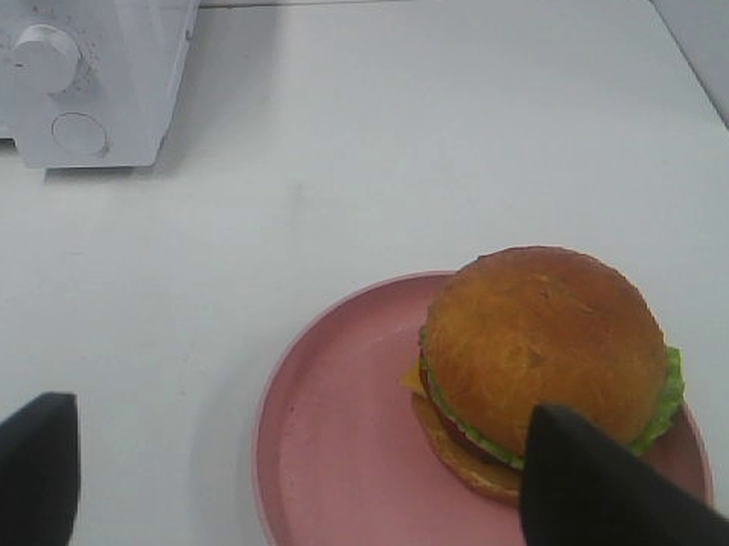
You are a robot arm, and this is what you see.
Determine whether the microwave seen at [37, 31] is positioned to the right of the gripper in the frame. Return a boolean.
False

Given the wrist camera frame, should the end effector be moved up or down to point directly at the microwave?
Up

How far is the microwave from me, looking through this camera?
44.4 cm

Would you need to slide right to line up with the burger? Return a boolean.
True

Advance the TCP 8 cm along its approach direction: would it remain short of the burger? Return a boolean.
True

